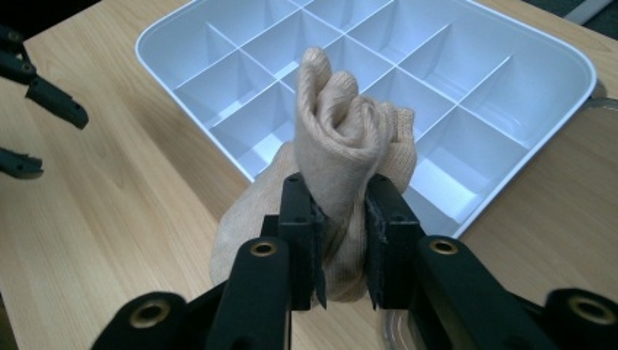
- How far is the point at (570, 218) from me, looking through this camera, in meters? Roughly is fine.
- Looks like 0.25 m.
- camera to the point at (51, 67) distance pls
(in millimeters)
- The point at (51, 67) sits about 410 mm away.
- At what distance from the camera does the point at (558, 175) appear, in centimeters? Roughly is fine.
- Approximately 26 cm.
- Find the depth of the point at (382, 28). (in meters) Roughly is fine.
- Roughly 0.33 m from the viewpoint.
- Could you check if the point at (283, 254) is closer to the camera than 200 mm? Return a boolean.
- True
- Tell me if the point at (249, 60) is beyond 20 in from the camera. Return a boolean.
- False
